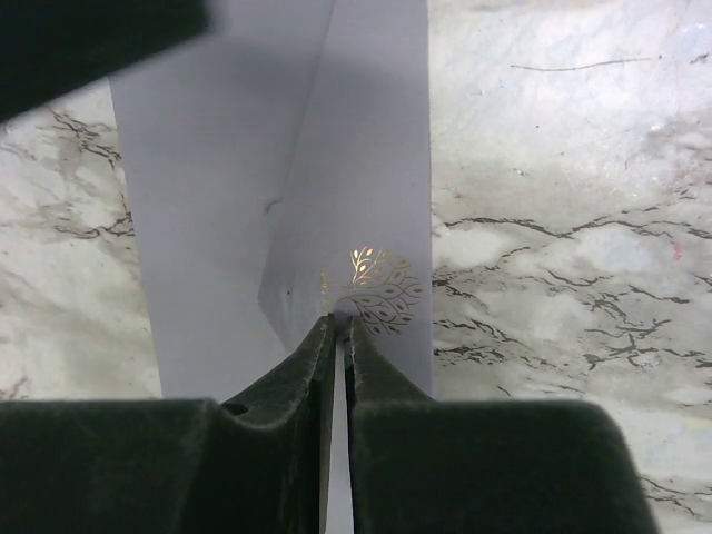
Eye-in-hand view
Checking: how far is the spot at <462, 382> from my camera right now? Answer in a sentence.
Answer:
Relative to the camera, the spot at <462, 382> sits at a depth of 0.149 meters.
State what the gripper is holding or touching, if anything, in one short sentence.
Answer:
The fingertips are at the gold-decorated flap of the pale grey envelope-like item, but whether they are gripping it isn't clear.
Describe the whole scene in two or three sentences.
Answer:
A dark two-fingered gripper reaches in from the bottom of the view over a pale grey, envelope-like item with a shiny gold branch-and-leaf design. The item lies on a white marble-patterned surface with dark veins. A blurry dark shape juts into the top-left corner.
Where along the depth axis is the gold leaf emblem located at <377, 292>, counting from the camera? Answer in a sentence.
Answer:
The camera is separated from the gold leaf emblem located at <377, 292> by 0.148 meters.
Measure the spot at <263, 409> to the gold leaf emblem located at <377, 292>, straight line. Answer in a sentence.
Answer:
The estimated distance from the gold leaf emblem located at <377, 292> to the spot at <263, 409> is 0.079 meters.
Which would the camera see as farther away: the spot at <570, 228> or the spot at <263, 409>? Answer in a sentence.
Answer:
Between the spot at <570, 228> and the spot at <263, 409>, the more distant from the lens is the spot at <570, 228>.
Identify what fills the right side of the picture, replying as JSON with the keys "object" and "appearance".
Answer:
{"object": "marble-patterned surface", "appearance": "white with dark veins"}
